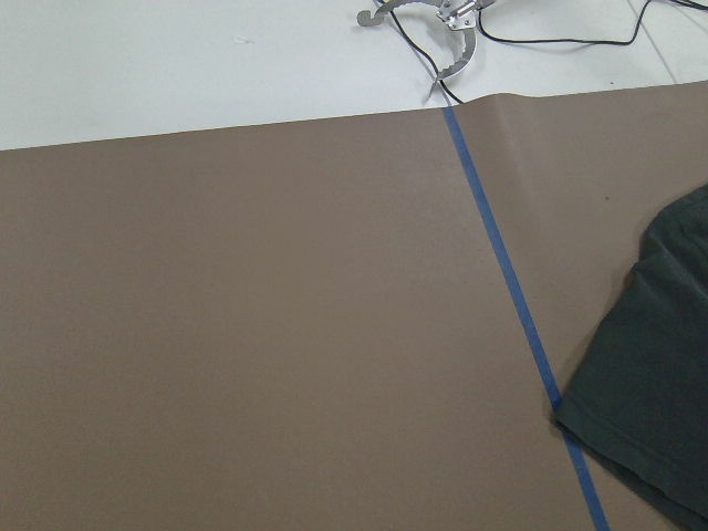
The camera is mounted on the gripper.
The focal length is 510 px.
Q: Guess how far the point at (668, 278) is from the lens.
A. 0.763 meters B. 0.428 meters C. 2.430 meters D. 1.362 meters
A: B
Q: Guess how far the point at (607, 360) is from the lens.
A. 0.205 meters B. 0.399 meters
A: B
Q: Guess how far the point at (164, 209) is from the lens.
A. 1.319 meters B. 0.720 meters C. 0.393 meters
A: C
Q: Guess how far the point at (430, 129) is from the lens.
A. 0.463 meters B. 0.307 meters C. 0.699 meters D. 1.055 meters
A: A
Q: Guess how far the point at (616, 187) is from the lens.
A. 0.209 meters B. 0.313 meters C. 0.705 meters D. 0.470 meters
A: D
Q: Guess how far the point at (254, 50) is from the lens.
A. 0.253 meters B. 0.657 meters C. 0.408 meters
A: B
